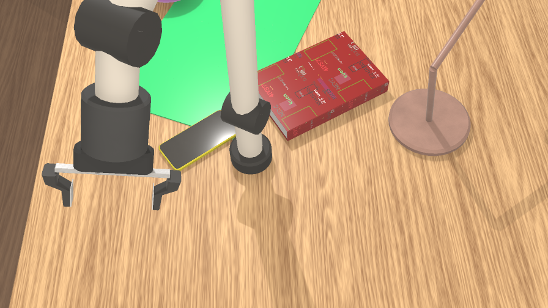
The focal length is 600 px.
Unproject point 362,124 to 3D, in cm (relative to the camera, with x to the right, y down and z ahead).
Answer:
(16.7, -5.6, 113.8)

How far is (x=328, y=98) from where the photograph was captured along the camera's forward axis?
1.131m

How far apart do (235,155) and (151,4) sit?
50.1cm

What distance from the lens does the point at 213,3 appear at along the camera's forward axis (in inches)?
52.14

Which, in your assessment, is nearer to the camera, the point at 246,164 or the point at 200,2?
the point at 246,164

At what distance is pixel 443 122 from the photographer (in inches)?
43.76

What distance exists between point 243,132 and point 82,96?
408 mm

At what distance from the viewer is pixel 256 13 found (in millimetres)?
1302

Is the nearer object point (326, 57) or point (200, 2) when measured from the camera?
point (326, 57)

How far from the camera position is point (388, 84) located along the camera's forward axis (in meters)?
1.156

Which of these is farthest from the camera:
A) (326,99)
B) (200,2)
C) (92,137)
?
(200,2)

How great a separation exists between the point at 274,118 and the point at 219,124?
10.5 centimetres

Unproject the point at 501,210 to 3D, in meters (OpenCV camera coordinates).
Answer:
(0.388, 0.097, 1.030)

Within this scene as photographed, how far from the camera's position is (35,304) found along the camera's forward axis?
0.968 m

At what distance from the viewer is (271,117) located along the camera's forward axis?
1149mm

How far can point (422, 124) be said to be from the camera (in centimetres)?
111.0

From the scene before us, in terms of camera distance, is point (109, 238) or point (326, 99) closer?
point (109, 238)

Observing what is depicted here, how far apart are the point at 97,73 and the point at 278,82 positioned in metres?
0.586

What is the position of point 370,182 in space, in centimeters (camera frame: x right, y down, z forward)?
(17.2, 5.0, 106.9)

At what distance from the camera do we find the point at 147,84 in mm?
1205

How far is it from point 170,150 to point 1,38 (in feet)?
5.225

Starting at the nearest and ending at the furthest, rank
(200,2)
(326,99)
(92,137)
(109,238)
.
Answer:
(92,137) → (109,238) → (326,99) → (200,2)

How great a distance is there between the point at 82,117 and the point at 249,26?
285 millimetres
